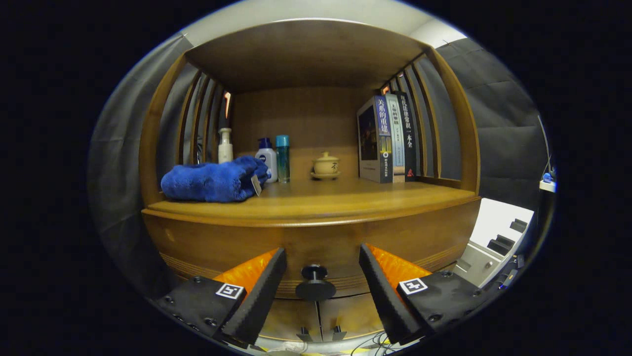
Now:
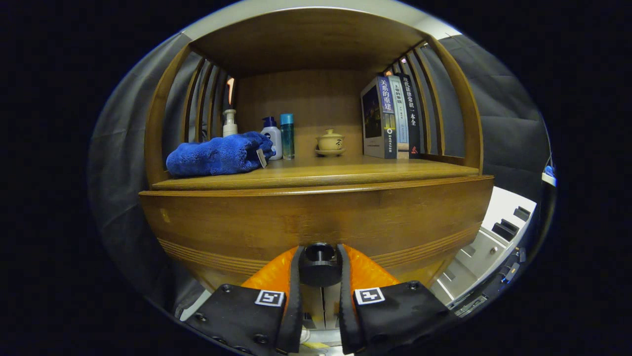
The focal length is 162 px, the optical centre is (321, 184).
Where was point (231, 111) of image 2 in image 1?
[226, 130]
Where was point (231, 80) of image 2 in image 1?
[227, 94]
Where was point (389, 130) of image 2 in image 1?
[385, 154]
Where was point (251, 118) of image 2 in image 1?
[246, 137]
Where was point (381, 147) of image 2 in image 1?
[377, 171]
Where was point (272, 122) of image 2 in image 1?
[268, 144]
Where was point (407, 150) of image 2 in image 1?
[403, 173]
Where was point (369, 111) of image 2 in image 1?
[365, 133]
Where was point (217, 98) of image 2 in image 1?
[213, 112]
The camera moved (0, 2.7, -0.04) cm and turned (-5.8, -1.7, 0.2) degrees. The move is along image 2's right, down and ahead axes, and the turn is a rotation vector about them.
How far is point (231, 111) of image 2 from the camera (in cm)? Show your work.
Same point in image 1: (226, 130)
Lens distortion: too large to triangulate
Depth ≈ 37.0 cm
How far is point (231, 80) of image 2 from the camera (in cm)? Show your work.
Same point in image 1: (227, 94)
Lens distortion: too large to triangulate
Depth ≈ 37.7 cm
